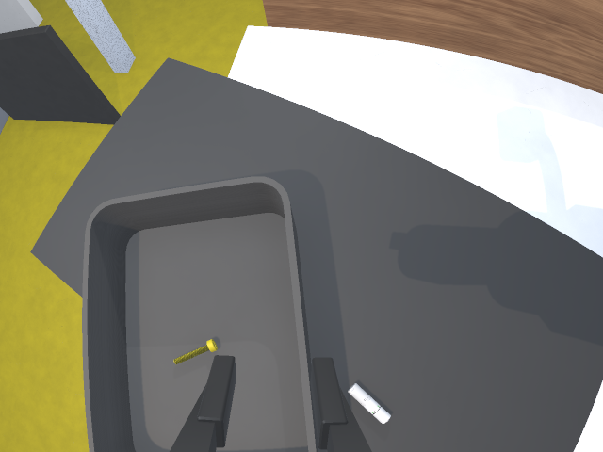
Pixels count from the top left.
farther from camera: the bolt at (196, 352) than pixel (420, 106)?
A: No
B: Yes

A: No

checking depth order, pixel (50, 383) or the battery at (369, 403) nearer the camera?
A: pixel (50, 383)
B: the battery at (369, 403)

B: the battery at (369, 403)

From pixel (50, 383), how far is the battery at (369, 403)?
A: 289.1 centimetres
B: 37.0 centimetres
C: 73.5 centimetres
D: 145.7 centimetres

D: 145.7 centimetres

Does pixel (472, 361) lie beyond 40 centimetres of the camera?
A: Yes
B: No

B: No

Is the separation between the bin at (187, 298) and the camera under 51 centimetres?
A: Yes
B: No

A: Yes

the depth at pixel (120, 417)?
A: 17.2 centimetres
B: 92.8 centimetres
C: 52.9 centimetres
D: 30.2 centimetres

D: 30.2 centimetres

